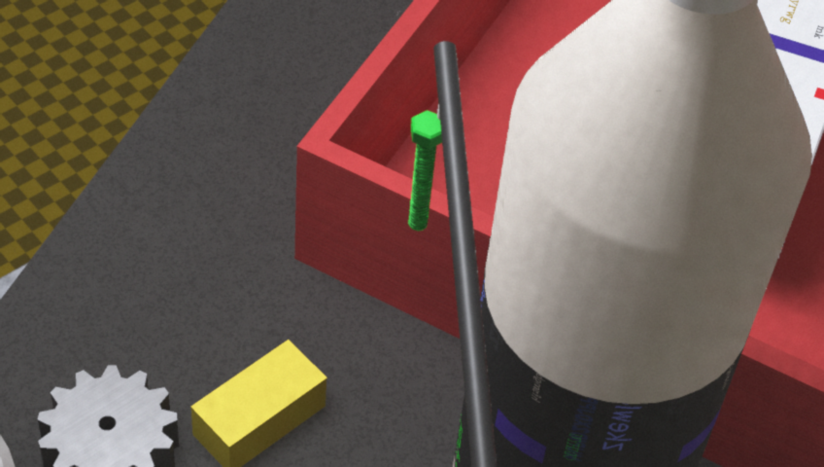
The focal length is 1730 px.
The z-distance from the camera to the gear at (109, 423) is 684mm.
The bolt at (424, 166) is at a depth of 418mm.
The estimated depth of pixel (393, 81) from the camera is 746mm.
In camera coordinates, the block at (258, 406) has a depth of 685mm.
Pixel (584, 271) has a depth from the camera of 494mm.
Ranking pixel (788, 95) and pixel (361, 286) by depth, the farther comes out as pixel (361, 286).
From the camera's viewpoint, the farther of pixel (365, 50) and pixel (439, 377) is pixel (365, 50).
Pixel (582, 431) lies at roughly 554mm from the camera.
